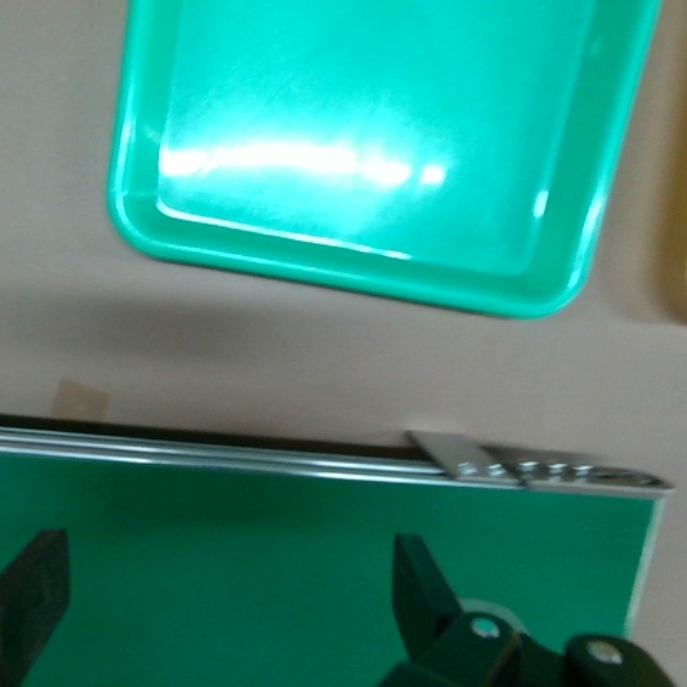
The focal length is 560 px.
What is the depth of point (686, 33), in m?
0.294
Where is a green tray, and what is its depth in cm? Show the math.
Position in the image: (401, 149)
Opposite edges: (120, 104), (616, 162)
Size in the image = √((616 - 120)² + (162 - 104)²) = 499 px
True size ≈ 25.2 cm
Depth = focal length × true size / size in the image = 560 × 25.2 / 499 = 28.3 cm
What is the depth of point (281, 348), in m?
0.315
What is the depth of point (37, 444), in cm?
25.4
